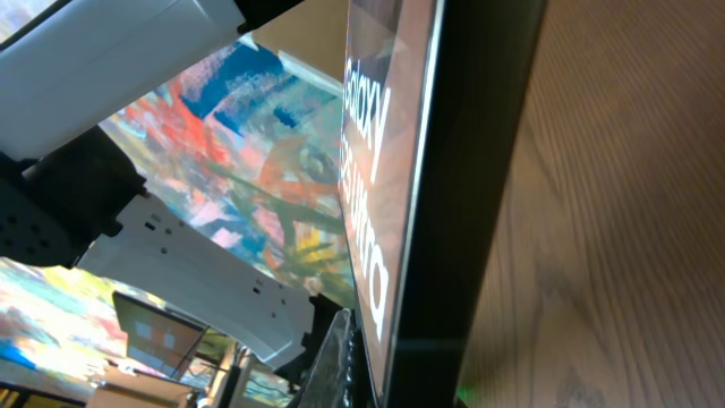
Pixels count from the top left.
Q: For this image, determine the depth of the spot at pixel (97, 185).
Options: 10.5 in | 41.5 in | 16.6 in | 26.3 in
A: 10.5 in
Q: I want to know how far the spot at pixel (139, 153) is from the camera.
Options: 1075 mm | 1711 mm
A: 1075 mm
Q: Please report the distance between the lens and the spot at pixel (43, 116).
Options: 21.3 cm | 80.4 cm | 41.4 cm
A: 21.3 cm
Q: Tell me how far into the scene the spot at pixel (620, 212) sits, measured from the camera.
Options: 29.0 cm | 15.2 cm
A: 29.0 cm
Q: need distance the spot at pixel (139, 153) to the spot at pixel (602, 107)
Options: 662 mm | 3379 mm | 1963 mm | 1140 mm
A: 1140 mm
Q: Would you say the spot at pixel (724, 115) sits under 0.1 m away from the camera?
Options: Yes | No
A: No
